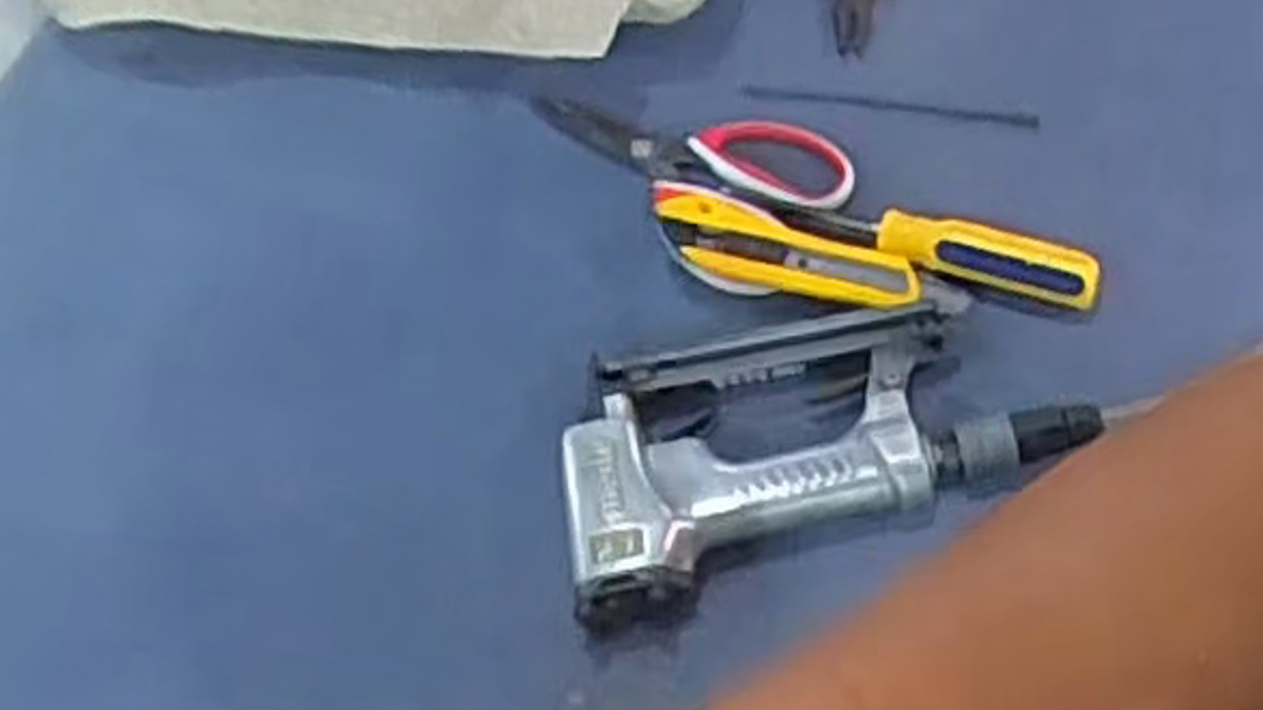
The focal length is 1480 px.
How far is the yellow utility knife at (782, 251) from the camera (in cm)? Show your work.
Edge pixels: (650, 202), (920, 299)
Physical size across the view ~ 14.6 cm
Apparent size = sqrt((920 - 650)**2 + (299 - 202)**2) = 287 px
Depth = focal length * physical size / apparent size = 1480 * 14.6 / 287 = 75.3 cm
